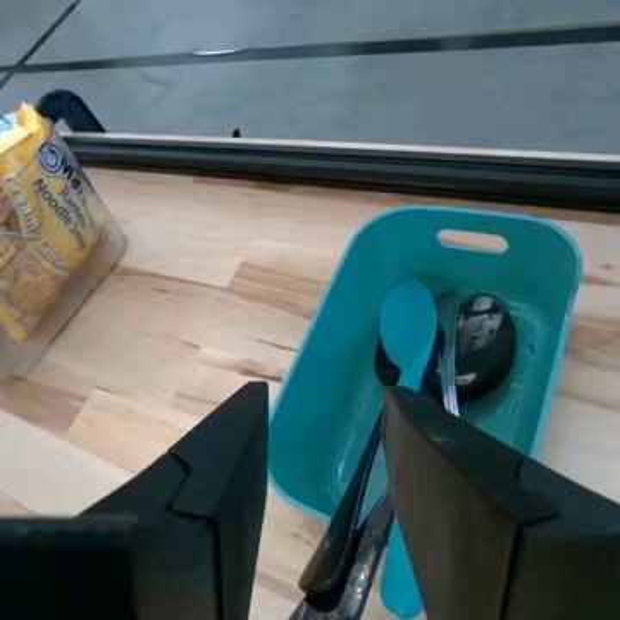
<question>For someone facing the lens head-on, which arm, left or right, could reach the teal bin at <519, 266> without crossing their body?</question>
<answer>Left</answer>
<question>Suppose the photo fades out column by column, beginning on the right. Is the teal bin at <519, 266> gone before the middle of the picture?</question>
<answer>Yes</answer>
